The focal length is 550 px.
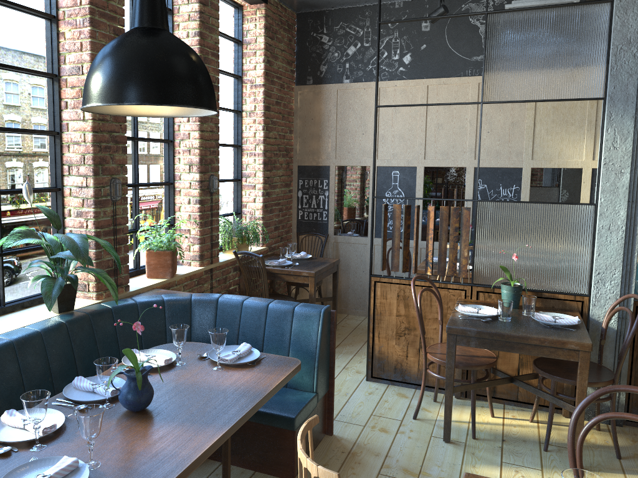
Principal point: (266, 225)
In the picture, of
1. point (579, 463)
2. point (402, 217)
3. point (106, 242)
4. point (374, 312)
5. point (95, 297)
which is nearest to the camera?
point (579, 463)

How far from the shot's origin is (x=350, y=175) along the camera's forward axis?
19.5 ft

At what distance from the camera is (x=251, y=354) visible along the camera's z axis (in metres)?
2.88

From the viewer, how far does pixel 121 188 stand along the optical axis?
11.2ft

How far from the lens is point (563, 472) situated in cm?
135

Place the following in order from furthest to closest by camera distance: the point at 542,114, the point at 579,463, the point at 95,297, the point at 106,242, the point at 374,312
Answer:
the point at 542,114
the point at 374,312
the point at 95,297
the point at 106,242
the point at 579,463

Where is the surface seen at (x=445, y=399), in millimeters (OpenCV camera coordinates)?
(1071, 1042, 3278)

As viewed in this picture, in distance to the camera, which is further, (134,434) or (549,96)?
(549,96)

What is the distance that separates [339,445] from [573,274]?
189 cm

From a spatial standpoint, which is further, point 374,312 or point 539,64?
point 374,312

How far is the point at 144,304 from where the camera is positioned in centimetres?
336

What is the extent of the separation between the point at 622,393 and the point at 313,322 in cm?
209

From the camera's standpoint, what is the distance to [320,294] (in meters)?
5.94

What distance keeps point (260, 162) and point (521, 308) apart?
2.81 meters

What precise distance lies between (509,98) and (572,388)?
198 cm

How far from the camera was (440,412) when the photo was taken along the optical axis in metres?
3.71

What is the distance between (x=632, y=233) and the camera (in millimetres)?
3398

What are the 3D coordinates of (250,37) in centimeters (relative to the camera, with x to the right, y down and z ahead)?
(-17, -186, 542)

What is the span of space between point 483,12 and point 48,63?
2.81 metres

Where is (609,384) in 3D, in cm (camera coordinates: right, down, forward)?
(195, 91, 312)

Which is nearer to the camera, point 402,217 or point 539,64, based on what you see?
point 539,64

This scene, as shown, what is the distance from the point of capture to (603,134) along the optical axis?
11.3 feet

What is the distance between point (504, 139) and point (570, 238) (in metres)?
1.93
